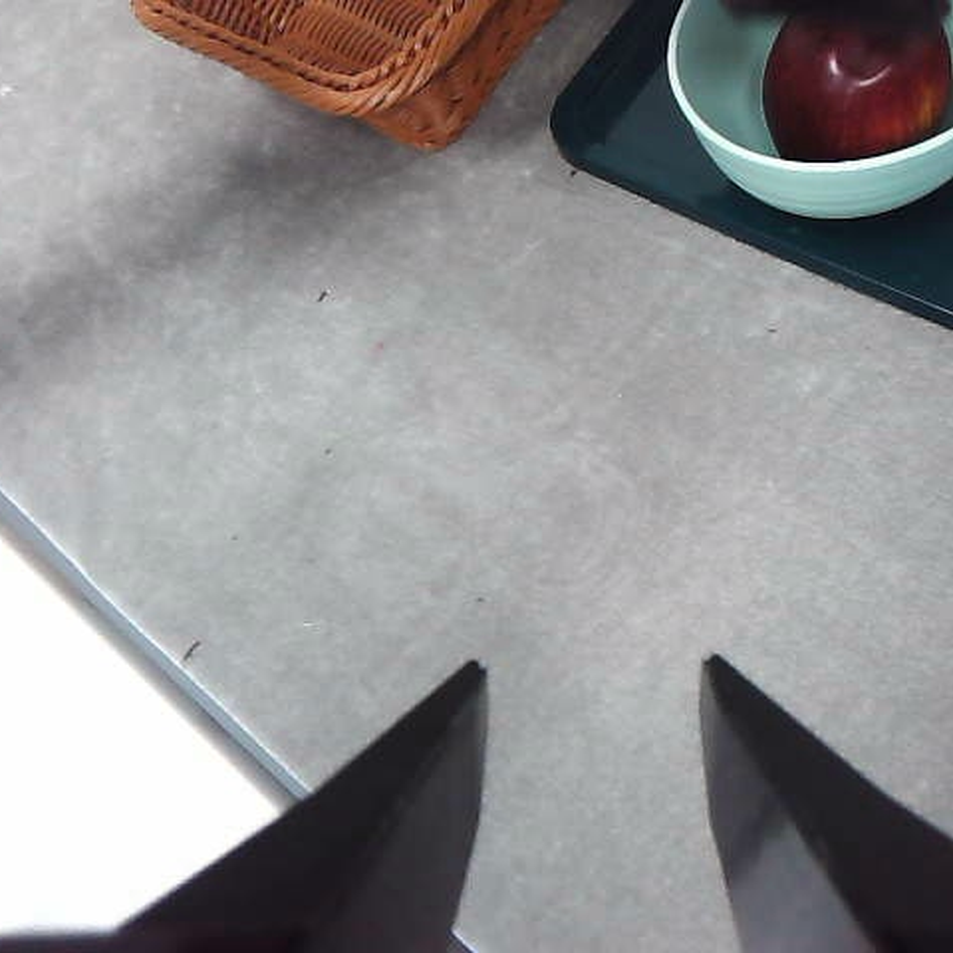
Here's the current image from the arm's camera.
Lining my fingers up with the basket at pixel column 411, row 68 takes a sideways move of 7 centimetres left.
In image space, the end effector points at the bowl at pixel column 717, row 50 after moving up.
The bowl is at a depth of 33 centimetres.
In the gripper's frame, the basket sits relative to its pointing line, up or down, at 9 centimetres up.
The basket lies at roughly 34 centimetres from the camera.
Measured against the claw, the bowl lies right.
